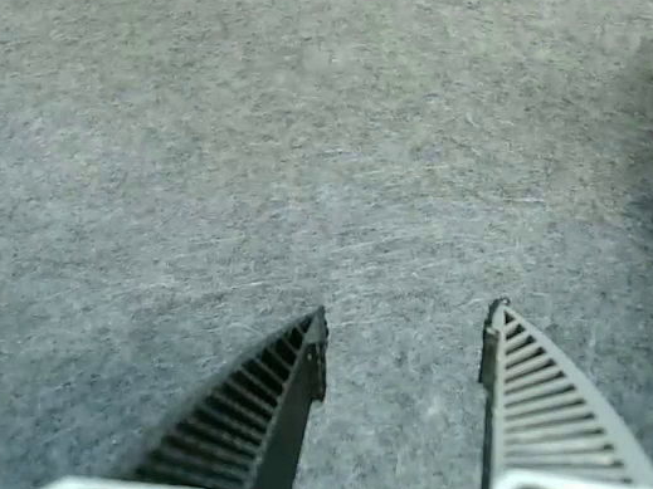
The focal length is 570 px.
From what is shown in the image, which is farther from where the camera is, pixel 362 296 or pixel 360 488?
pixel 362 296

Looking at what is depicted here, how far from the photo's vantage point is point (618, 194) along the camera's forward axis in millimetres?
253

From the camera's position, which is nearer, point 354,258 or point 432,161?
point 354,258

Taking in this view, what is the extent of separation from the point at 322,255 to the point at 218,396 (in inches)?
5.25

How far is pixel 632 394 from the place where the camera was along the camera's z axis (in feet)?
0.64

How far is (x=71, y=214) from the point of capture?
0.25 metres

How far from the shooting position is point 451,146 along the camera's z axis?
0.27 meters

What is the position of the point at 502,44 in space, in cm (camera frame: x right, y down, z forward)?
(10.1, -11.5, 32.4)

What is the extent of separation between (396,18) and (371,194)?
0.14 m

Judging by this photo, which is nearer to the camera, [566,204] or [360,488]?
[360,488]

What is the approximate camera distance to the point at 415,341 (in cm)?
20.8

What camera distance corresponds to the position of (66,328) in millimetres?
212

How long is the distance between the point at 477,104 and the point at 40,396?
0.767 feet

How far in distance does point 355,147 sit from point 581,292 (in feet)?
0.39

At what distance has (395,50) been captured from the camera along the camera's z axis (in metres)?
0.32

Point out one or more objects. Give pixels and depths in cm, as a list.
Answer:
- grey carpet (193,130): 27.8 cm

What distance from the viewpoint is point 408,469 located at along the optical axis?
0.18 m

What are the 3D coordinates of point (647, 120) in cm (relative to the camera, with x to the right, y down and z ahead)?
(16.2, -6.3, 28.4)
